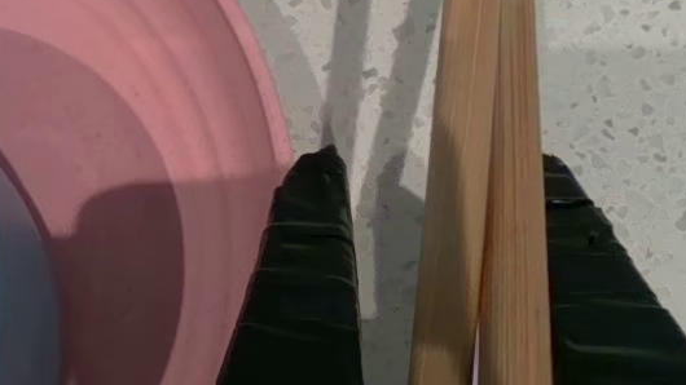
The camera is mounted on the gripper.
Q: Not the pixel distance, the real one: how far is the point at 640,107 from the point at 121,45?
A: 0.112 m
Q: Not the pixel distance, the real one: how far is the pink plate @ 117,29 from the point at 409,208?
A: 0.073 m
Q: Not the pixel distance, the real one: how far is the point at 593,158 from the point at 143,322?
A: 0.099 m
